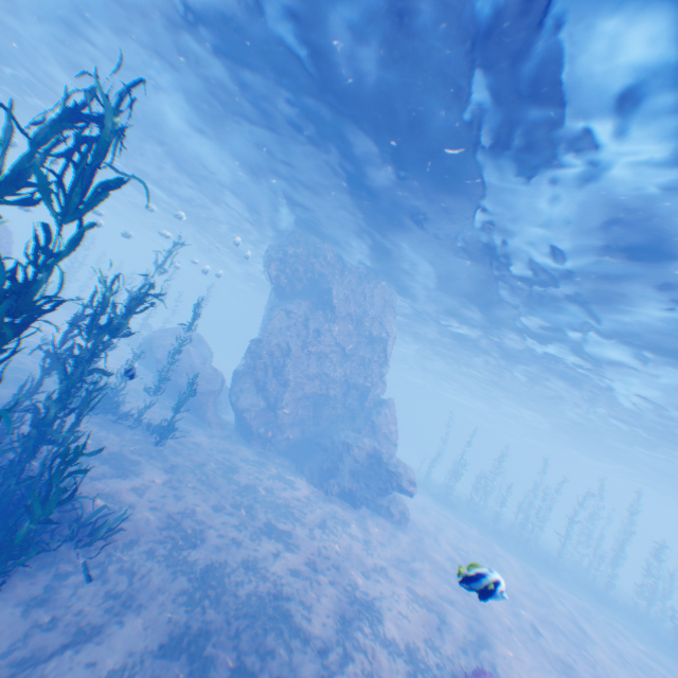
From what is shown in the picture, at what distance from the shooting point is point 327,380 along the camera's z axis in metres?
20.6

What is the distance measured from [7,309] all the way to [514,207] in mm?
12855

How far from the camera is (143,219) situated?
4438 centimetres

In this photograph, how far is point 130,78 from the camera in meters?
14.9

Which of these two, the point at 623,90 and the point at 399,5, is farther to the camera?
the point at 399,5

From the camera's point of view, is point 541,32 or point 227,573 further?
point 227,573

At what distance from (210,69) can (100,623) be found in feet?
51.4

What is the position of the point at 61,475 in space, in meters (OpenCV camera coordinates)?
(-5.03, 2.47, 6.16)

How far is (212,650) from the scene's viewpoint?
20.1 feet

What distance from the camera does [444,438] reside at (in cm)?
4241

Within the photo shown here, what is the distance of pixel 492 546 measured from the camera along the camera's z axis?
24.1 metres

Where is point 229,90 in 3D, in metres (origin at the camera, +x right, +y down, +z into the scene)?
(-4.04, -9.15, 12.49)

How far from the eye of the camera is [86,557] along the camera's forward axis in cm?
701

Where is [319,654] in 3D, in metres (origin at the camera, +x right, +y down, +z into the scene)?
(-0.40, 6.40, 6.89)

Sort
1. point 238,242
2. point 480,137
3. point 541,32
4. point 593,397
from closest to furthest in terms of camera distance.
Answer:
1. point 541,32
2. point 480,137
3. point 238,242
4. point 593,397

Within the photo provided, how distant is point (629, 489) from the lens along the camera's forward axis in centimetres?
6081

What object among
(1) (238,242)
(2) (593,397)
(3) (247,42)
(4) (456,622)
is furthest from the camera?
(2) (593,397)

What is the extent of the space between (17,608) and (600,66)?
47.2 ft

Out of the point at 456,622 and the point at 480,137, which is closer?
the point at 480,137

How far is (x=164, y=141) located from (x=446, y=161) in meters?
16.7

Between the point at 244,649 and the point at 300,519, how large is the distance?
20.4 feet

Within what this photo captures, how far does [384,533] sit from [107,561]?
38.3 ft

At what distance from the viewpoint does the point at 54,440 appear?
743 cm
